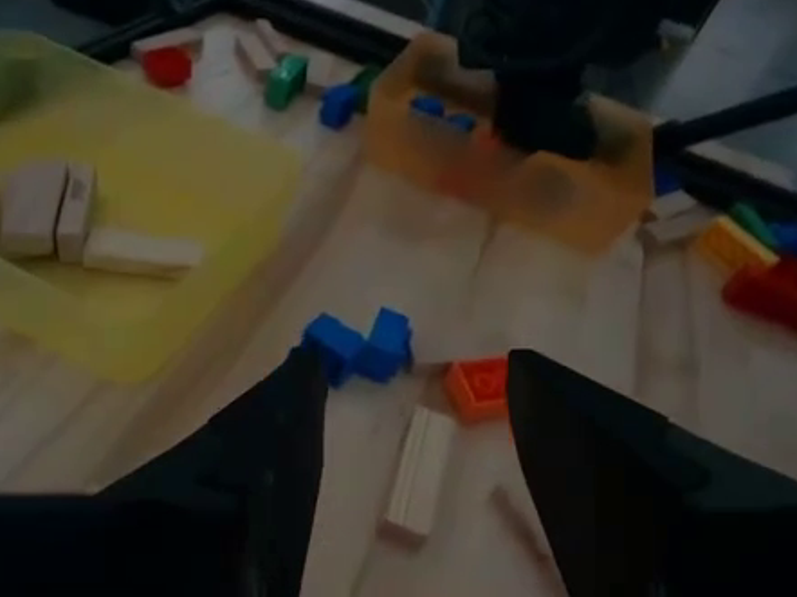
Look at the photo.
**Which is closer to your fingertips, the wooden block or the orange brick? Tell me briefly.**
It would be the wooden block.

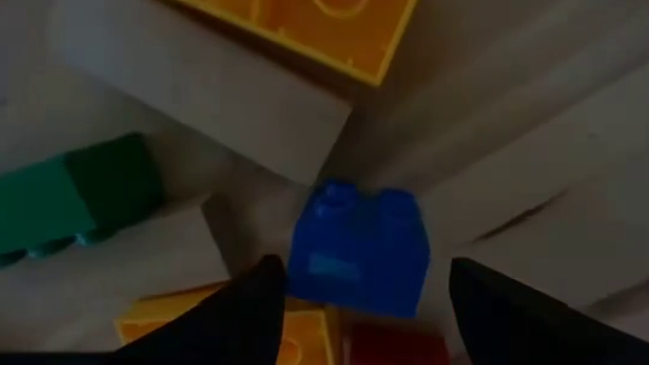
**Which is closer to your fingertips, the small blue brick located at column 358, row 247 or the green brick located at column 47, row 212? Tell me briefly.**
It would be the small blue brick.

